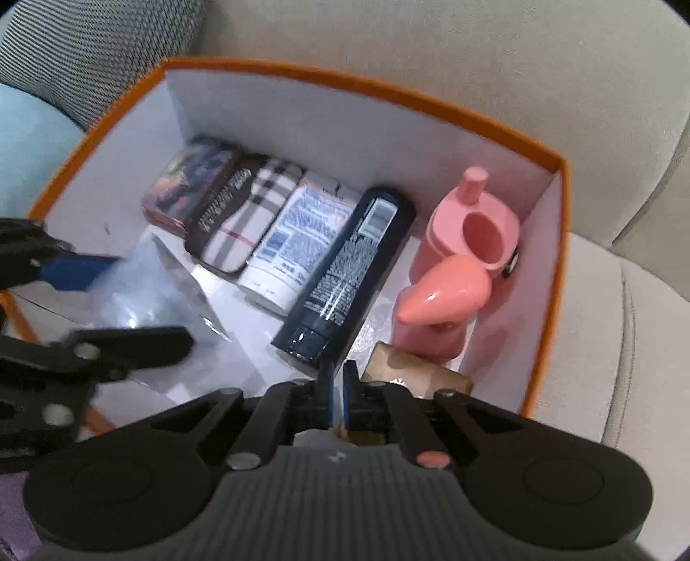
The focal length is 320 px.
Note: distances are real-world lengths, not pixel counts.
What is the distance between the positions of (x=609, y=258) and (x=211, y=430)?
0.372 metres

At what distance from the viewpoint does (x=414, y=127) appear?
0.528 ft

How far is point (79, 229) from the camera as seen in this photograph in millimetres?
184

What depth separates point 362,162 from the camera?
0.209 metres

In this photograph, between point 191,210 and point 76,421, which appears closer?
point 76,421

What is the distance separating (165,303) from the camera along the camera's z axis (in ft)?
0.365

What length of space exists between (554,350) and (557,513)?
0.743 feet

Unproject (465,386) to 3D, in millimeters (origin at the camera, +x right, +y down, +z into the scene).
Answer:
(68, 51, 162)

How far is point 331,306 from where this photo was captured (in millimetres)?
196

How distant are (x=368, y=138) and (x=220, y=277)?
0.476ft

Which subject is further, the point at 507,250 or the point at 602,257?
the point at 602,257

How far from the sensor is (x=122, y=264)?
0.119 metres

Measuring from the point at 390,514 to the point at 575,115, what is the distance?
0.309 metres

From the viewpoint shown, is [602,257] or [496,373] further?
[602,257]

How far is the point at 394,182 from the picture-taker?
8.41 inches

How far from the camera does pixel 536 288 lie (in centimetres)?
12.8

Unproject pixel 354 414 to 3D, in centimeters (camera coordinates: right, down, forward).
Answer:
(0.4, 3.4, 8.7)
